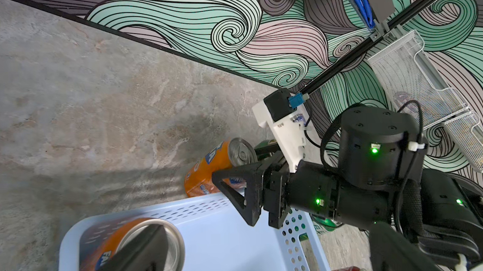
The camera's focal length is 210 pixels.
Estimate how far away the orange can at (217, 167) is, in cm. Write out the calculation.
Real size: about 12.1 cm
Endpoints: (186, 193), (249, 143)
Apparent size = sqrt((249 - 186)^2 + (193 - 143)^2) = 80 px
Depth = focal length * real size / apparent size = 210 * 12.1 / 80 = 31.8 cm
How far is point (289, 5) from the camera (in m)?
0.542
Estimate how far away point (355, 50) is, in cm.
82.1
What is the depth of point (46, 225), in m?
0.213
